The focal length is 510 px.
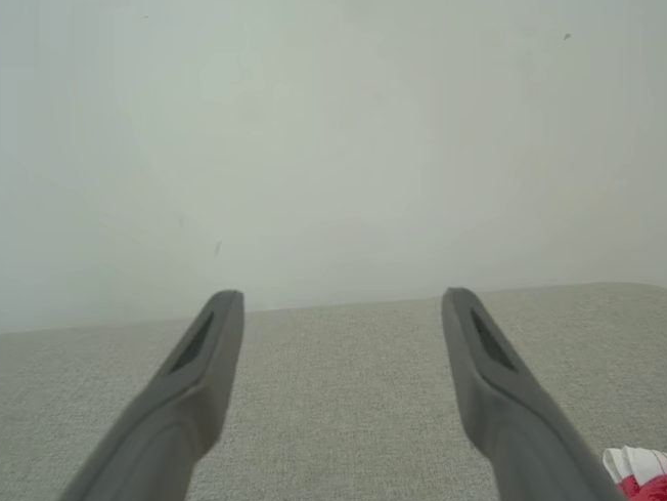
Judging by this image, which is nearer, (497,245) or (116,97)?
(116,97)

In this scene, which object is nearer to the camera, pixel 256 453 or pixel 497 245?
pixel 256 453

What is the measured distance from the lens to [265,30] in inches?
18.36

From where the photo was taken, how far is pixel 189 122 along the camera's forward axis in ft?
1.64

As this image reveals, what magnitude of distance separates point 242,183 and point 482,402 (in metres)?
0.47

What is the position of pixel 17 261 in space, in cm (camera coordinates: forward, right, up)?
(55.8, -34.2, -1.2)

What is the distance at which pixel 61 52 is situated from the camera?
475 millimetres

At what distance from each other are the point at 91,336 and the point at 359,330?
0.21 metres

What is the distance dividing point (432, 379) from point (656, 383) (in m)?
0.14

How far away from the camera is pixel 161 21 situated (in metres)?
0.46

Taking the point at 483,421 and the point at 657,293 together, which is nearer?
the point at 483,421

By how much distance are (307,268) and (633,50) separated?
396mm

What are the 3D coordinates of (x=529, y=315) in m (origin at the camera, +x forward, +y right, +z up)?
(0.389, 0.155, -0.051)

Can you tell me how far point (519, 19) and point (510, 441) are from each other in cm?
48.1

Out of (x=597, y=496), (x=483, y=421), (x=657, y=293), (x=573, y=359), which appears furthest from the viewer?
(x=657, y=293)

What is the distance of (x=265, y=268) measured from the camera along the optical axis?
1.849 feet

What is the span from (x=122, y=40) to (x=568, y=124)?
1.439ft

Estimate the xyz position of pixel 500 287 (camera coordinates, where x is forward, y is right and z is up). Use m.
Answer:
(0.570, 0.193, -0.042)

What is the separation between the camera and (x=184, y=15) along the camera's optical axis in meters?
0.46

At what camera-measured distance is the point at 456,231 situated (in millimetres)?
544

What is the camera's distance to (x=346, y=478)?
0.25 m

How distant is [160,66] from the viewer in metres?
0.48

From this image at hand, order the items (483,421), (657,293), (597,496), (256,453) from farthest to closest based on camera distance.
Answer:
(657,293) > (256,453) > (483,421) > (597,496)
